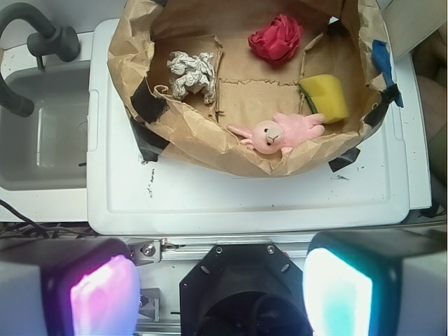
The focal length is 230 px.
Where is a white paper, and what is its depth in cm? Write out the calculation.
Pixel: (190, 74)
Edge pixels: (171, 77), (215, 77)
Size in pixels = 215 - 171 = 44 px
Physical size ≈ 5.1 cm
Depth = focal length × physical size / size in pixels = 230 × 5.1 / 44 = 26.7 cm
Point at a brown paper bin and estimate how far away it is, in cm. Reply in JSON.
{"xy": [133, 52], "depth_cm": 19.7}
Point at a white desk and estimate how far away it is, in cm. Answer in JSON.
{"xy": [245, 204], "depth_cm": 28.0}
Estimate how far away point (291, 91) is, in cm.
28.5
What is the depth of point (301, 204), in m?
0.278
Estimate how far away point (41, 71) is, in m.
0.332
